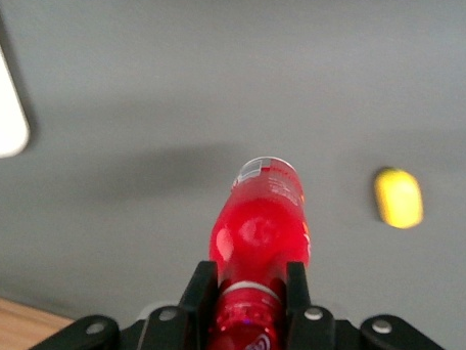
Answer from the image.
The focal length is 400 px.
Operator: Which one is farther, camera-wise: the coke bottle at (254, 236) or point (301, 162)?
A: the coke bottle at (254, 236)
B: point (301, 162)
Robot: B
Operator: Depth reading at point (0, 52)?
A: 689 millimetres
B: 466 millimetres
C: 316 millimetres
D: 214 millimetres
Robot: B
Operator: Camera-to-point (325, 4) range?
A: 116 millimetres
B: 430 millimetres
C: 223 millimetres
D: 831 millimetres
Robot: B
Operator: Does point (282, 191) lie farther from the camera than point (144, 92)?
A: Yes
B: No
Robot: B
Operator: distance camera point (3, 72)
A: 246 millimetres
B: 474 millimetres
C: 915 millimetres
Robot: B
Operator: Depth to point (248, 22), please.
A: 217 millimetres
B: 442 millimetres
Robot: B
